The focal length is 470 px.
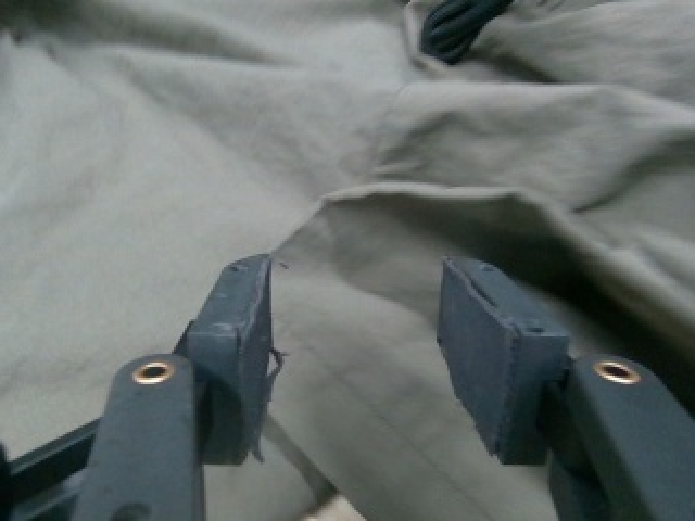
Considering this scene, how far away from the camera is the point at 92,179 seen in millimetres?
194

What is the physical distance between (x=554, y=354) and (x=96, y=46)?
0.900 ft

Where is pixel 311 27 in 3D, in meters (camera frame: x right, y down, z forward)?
(-0.019, -0.124, 0.248)

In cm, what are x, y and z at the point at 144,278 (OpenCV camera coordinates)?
(-7.4, 0.7, 16.7)

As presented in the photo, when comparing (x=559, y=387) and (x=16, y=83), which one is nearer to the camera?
(x=559, y=387)

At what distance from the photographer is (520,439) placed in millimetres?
76

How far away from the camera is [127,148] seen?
0.20 meters

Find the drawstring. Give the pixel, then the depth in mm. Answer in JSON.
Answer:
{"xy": [459, 22], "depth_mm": 216}

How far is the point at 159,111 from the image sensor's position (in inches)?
8.59

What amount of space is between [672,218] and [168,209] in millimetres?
166

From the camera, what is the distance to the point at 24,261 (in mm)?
169

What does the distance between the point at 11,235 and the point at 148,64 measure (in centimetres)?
11.1

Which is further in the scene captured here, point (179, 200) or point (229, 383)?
point (179, 200)

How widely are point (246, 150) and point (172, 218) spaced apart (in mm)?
43

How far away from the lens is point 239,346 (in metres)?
0.07

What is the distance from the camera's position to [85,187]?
19.1 centimetres

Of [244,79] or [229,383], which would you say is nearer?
[229,383]

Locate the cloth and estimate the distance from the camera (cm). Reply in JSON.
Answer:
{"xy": [94, 196], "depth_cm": 18.9}

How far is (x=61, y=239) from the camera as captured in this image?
0.578 ft
